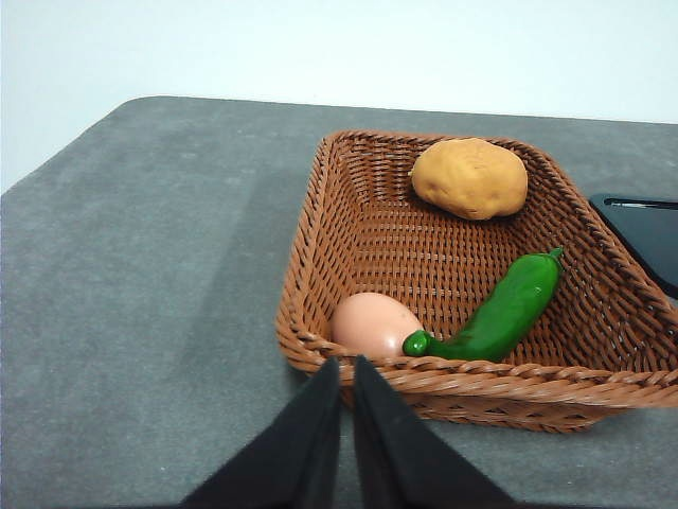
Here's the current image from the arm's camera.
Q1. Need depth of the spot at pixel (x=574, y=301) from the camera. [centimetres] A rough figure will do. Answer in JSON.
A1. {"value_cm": 29}

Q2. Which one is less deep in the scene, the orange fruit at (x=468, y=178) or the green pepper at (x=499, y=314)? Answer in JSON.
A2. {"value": "green pepper"}

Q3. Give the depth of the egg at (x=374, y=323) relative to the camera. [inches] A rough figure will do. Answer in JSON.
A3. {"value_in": 9}

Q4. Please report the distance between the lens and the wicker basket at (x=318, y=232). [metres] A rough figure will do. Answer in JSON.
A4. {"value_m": 0.28}

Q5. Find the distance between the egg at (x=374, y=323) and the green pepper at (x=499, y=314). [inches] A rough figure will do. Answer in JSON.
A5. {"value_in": 3}

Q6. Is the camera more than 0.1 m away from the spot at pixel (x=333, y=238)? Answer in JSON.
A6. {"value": true}

